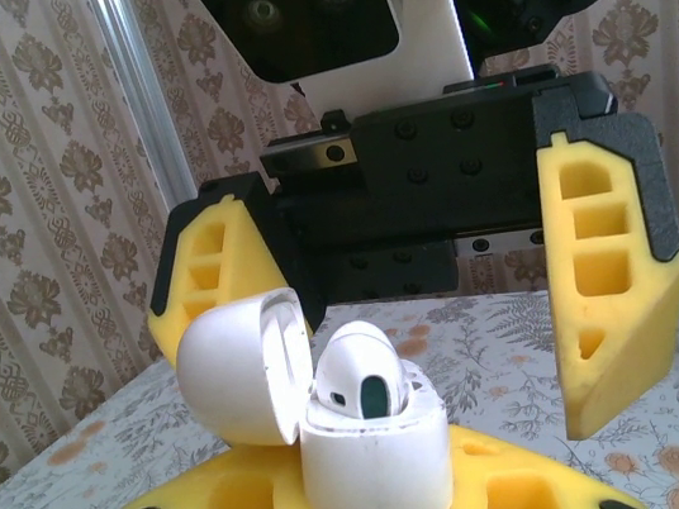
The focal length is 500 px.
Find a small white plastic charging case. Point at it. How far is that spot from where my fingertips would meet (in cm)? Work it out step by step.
Where the fingertips would meet: at (379, 449), depth ≈ 9.4 cm
Small white plastic charging case: at (243, 353), depth ≈ 6.7 cm
Ahead = object depth - fingertip depth = 6.7 - 9.4 = -2.7 cm
Right of the fingertips ≈ -1.9 cm
Down from the fingertips ≈ -2.3 cm
Distance = √(ahead² + right² + down²) = √((-2.7)² + (-1.9)² + (-2.3)²) = 4.0 cm
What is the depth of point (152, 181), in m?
0.80
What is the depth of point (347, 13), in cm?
11.6
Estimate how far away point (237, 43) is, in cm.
12.4
